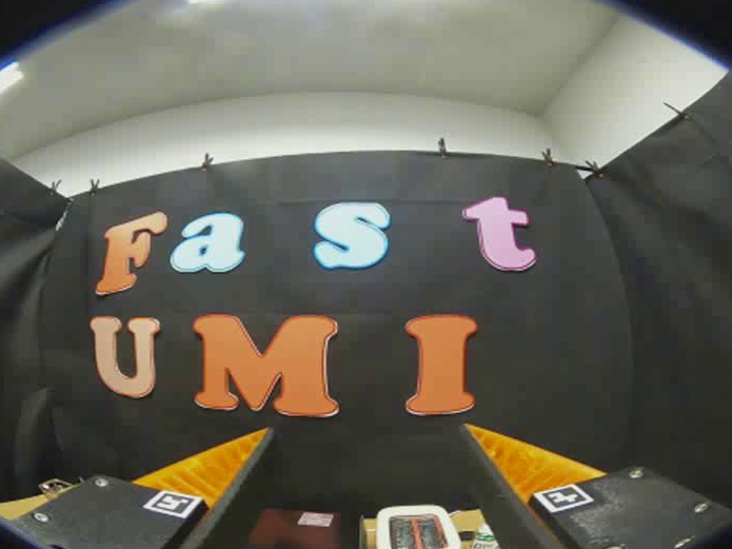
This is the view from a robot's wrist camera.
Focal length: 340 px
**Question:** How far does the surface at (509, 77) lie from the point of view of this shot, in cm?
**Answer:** 166.9

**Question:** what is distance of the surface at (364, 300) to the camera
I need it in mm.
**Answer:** 759

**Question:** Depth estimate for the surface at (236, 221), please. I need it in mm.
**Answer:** 834

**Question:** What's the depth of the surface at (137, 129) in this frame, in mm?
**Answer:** 1550

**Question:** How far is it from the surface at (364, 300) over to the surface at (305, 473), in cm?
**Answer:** 47.1

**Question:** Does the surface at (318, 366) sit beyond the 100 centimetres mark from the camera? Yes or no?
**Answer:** No.

